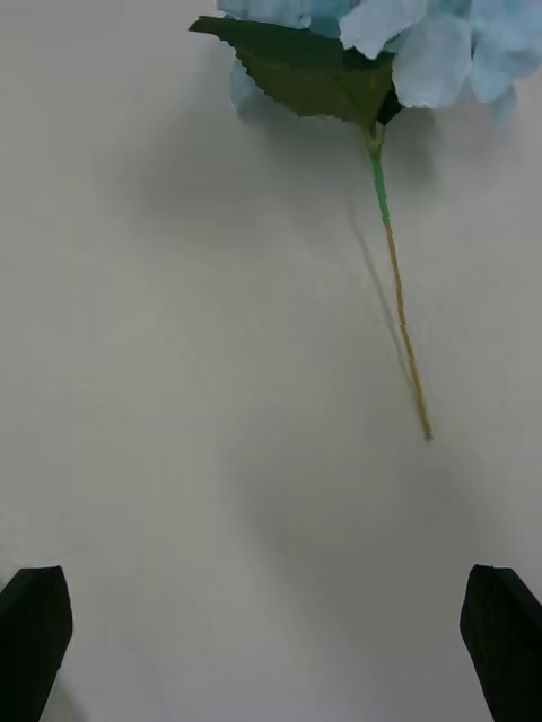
- I'd like to know the distance between the surface at [244, 20] and the stem seen at [403, 328]. Answer in mm.
- about 185 millimetres
